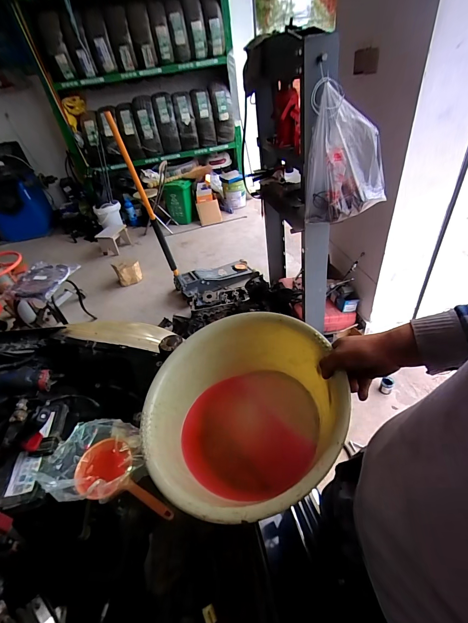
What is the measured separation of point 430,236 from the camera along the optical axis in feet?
5.162

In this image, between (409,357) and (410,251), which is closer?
(409,357)

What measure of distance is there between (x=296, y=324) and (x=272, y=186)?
3.910 ft

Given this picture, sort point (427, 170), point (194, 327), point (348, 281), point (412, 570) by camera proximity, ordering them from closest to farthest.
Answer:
point (412, 570)
point (427, 170)
point (348, 281)
point (194, 327)

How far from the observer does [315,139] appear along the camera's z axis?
1.125m

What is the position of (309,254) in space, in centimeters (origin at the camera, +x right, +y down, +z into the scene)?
(36.0, -27.1, 145.7)

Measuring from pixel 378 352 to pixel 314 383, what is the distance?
0.603 feet

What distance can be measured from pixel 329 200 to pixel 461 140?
647mm

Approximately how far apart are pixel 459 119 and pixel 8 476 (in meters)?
1.868

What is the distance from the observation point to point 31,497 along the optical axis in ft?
1.922

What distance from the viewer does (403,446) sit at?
0.321 m

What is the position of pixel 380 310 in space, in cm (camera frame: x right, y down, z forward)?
(85.5, -0.4, 177.1)

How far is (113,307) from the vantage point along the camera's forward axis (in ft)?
7.398

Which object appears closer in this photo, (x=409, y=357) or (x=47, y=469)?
(x=409, y=357)

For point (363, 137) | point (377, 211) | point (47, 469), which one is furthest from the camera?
point (377, 211)

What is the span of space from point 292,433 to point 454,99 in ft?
4.590

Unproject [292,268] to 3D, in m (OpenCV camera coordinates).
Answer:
(0.475, -0.354, 2.490)

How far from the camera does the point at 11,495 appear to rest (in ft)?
1.955

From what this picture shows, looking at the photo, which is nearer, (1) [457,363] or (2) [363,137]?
(1) [457,363]

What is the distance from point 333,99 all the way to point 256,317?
3.006ft

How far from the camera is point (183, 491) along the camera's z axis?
0.456 meters

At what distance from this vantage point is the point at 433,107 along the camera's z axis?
3.808 feet

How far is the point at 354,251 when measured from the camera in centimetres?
178.6
